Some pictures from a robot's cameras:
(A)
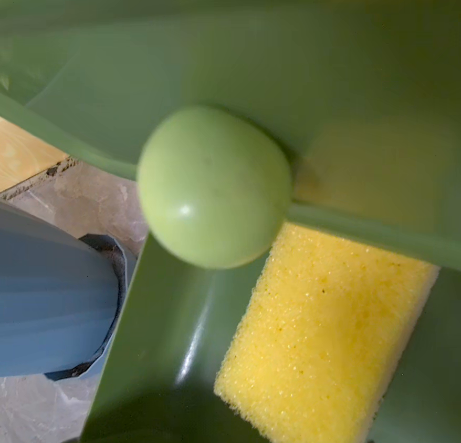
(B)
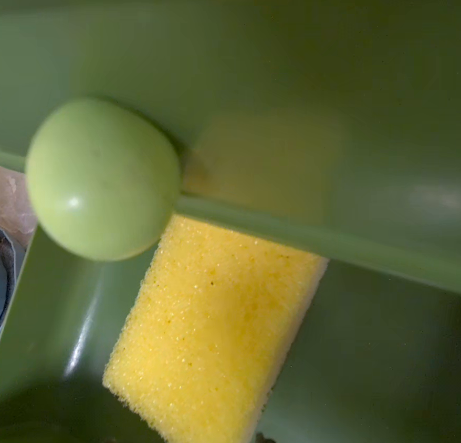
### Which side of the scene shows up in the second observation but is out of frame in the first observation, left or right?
right

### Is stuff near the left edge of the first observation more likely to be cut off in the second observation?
yes

